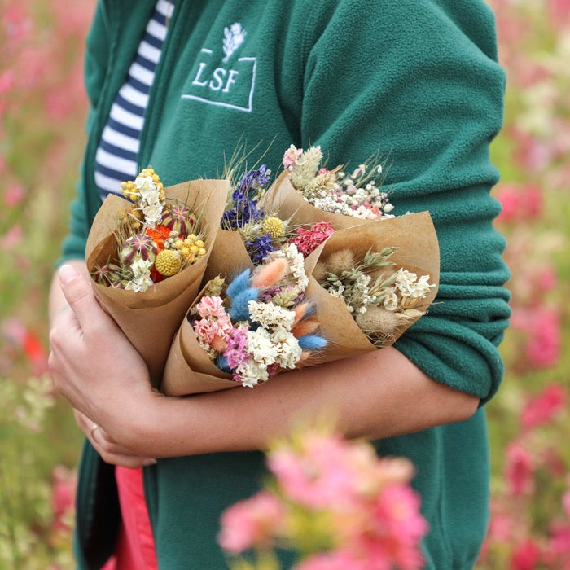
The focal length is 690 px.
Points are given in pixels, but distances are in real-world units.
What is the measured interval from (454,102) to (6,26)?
1.72m

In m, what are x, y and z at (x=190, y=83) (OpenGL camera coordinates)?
(-0.14, 0.30, -1.02)

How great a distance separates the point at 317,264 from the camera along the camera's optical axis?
0.77m

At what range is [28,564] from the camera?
1.78m

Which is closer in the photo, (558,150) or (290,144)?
(290,144)

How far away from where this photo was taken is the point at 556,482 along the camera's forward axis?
7.68 feet

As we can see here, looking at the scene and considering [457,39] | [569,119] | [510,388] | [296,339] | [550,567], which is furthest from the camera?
[569,119]

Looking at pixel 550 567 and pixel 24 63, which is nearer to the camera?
pixel 550 567

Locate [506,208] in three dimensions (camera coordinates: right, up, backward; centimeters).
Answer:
(82, 28, -256)

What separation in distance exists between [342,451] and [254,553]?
25.4 inches

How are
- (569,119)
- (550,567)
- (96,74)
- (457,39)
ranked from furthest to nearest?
(569,119), (550,567), (96,74), (457,39)

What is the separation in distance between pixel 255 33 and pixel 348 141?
224mm

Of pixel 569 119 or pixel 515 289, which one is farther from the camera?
pixel 569 119

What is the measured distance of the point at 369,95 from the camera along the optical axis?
856 mm

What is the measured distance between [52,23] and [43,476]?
2.07 metres

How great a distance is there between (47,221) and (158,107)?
4.22 ft

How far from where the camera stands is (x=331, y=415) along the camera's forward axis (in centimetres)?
85

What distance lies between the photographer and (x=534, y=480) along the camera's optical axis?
7.85 feet

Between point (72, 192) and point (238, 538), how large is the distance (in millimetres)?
2620

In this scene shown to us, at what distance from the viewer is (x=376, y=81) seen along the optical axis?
0.86m

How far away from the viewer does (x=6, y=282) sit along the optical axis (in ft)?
6.62

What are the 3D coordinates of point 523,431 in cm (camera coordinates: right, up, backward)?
(84, -51, -243)

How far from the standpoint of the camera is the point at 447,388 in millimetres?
914
